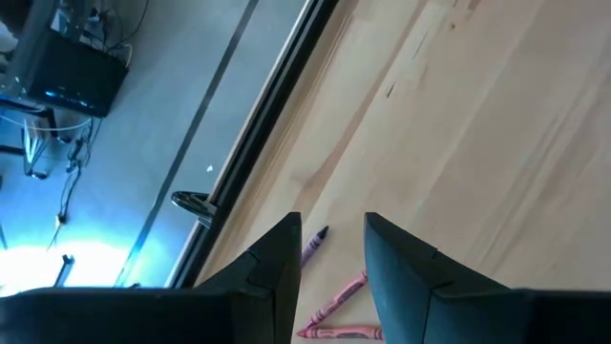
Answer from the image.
Moving straight along its axis, the tool tip reaches the level of the red crayon located at (x=359, y=282) after 12 cm.
The hand-frame displacement from the fingertips to the purple crayon located at (x=315, y=243) is 0 cm left, 11 cm down and 16 cm forward.
In the camera picture, the jaws need to travel toward the red crayon located at (x=359, y=282) by going down.
With respect to the gripper tips, the lateral displacement of the red crayon located at (x=359, y=282) is 3 cm right.
